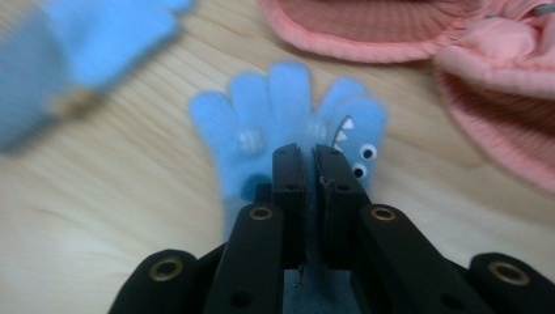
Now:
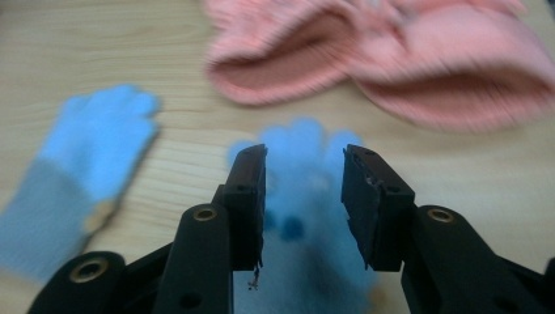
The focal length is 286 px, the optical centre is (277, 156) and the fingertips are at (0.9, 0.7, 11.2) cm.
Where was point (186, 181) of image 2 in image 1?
[181, 104]
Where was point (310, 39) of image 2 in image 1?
out of view
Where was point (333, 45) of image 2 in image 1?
[432, 9]
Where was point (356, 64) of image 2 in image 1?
[450, 46]
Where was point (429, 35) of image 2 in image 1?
out of view
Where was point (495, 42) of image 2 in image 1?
out of view
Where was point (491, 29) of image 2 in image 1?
out of view
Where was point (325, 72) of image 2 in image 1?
[403, 42]
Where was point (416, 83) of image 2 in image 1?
[529, 100]
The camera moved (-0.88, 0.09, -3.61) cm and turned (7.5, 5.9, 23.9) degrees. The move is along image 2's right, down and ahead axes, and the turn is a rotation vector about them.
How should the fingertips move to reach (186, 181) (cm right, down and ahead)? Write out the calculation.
Same point in image 1: (181, 104)
Lens distortion: small
Corrected for the turn = (181, 104) rotated by (-7.5, -5.9, -23.9) degrees = (143, 190)
Parallax in x = 143 − 186 = -43 px
Pixels from centre = 143 − 277 = -134 px
Depth = (focal length × move right − pixels from centre × move ahead) ÷ parallax = (286 × (-0.88) − (-134) × (-3.61)) ÷ (-43) = (-251.68 − 483.74) ÷ (-43) = -735.42 ÷ (-43) = 17.1 cm
Right of the camera = (x − centre x) × depth ÷ focal length = (186 − 277) × 17.1 ÷ 286 = -5.4 cm
Down from the camera = (y − centre y) × depth ÷ focal length = (181 − 156) × 17.1 ÷ 286 = 1.5 cm
Offset = (right, down, depth) − fingertips = (-5.4, 1.5, 17.1) − (0.9, 0.7, 11.2) = (-6.3, 0.8, 5.9) cm
Between the fingers? no
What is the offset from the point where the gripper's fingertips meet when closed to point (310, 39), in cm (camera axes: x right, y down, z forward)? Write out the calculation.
Same point in image 1: out of view, so can't triangulate
Estimated depth ≈ 17.1 cm
Right of the camera = (x − centre x) × depth ÷ focal length = (310 − 277) × 17.1 ÷ 286 = 2.0 cm
Down from the camera = (y − centre y) × depth ÷ focal length = (39 − 156) × 17.1 ÷ 286 = -7.0 cm
Offset = (right, down, depth) − fingertips = (2.0, -7.0, 17.1) − (0.9, 0.7, 11.2) = (1.1, -7.7, 5.9) cm
Between the fingers? no
